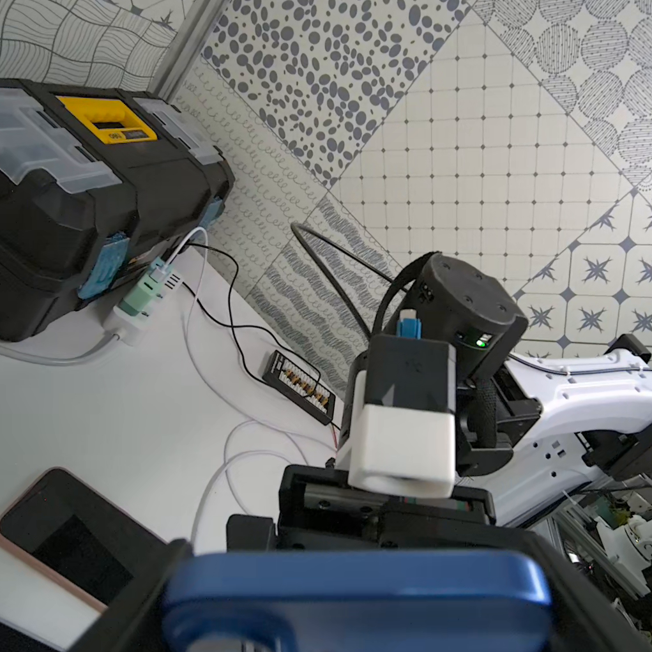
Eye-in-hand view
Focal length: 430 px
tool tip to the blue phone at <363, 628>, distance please Close to 1.9 cm.
